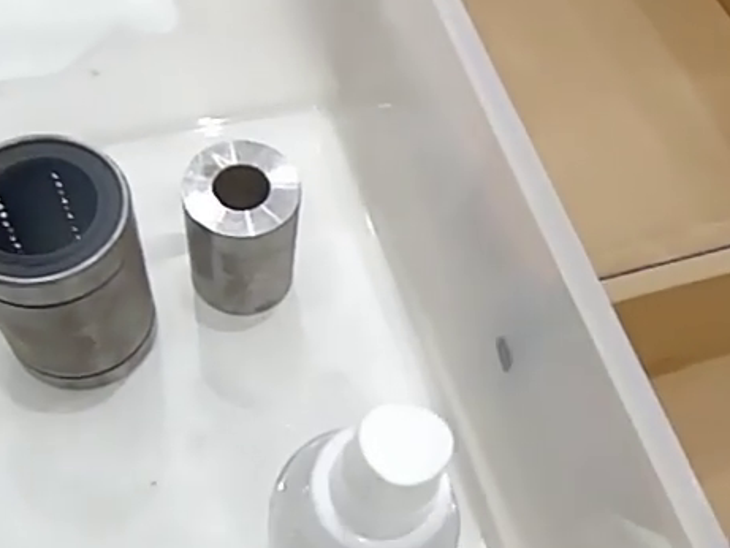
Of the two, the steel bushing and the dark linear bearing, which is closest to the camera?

dark linear bearing

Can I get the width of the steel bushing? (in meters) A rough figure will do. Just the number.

0.03

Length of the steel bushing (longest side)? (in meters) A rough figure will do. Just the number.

0.06

